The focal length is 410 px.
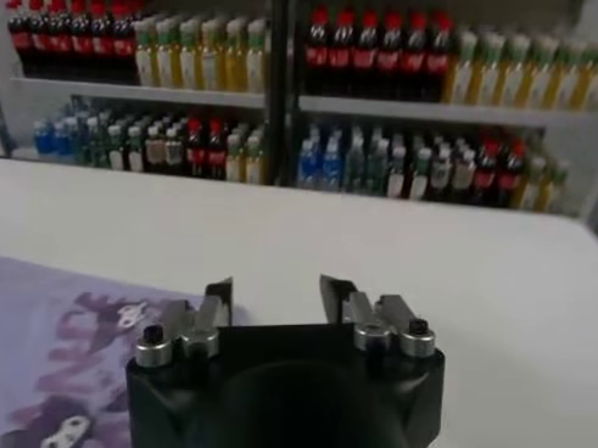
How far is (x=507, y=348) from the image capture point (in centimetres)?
32.6

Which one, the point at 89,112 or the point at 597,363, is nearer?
the point at 597,363

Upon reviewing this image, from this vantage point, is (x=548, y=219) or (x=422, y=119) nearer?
(x=548, y=219)

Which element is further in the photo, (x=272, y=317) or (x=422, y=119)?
(x=422, y=119)

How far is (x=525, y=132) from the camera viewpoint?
1.437m

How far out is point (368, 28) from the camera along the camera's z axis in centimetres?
119.4

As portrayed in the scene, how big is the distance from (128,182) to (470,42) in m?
1.065

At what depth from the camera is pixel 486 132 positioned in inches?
55.20

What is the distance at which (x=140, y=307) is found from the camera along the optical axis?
343 millimetres

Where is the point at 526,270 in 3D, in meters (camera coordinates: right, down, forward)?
(0.232, 0.048, 0.416)

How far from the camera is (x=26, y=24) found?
1.268m

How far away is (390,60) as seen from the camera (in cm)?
121.0

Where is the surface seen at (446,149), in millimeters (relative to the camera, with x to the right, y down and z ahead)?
(487, -248, 1353)

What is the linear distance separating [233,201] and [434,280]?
0.259m

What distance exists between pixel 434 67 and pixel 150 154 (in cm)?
97.3

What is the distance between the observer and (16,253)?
0.397 metres

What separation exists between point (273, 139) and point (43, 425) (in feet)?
3.592

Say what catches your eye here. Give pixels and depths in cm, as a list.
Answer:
- shirt [3, 347]: 29.8 cm
